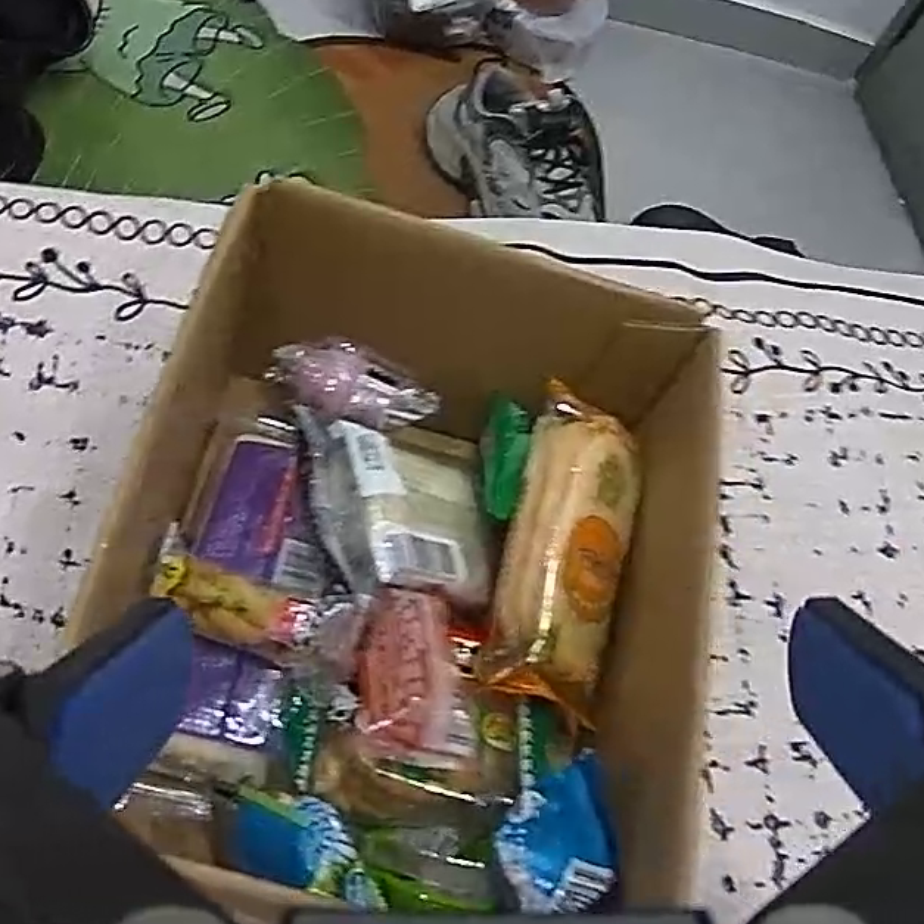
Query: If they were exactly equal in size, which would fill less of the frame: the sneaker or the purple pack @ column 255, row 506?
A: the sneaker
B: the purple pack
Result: A: the sneaker
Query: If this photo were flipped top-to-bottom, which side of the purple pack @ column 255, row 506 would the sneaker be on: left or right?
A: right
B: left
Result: A: right
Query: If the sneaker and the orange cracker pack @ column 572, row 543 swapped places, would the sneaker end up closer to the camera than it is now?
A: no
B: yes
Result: B: yes
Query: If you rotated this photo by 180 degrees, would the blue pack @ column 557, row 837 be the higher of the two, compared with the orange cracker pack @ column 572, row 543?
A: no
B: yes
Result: B: yes
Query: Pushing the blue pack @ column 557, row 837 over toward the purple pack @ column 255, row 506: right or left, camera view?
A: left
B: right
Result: A: left
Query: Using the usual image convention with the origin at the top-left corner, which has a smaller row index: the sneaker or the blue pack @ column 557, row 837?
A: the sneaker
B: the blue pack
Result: A: the sneaker
